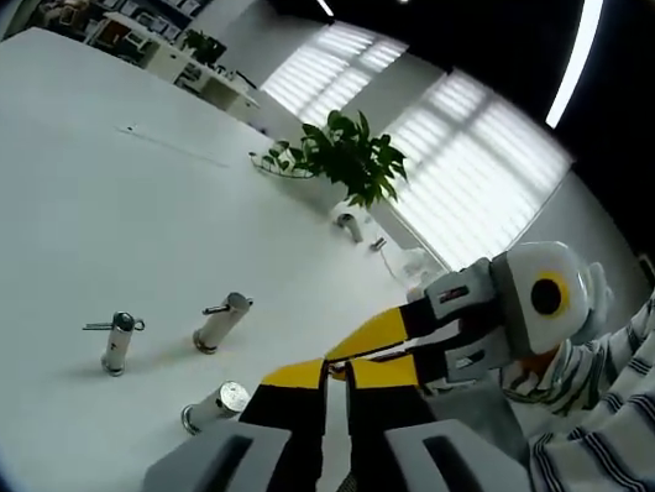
The surface at (352, 33) vs the surface at (246, 41): is the first one nearer the camera? (yes/no)
=> Yes.
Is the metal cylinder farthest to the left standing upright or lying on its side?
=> Standing upright
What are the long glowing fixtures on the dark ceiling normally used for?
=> Lighting the room
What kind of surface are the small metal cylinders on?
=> A white tabletop
Determine whether the green plant at (346, 161) is located at a distance greater than 40 centimetres from the camera. (yes/no)
=> Yes.
Less than 7 centimetres between the lens and the surface at (538, 334)? (yes/no)
=> No.
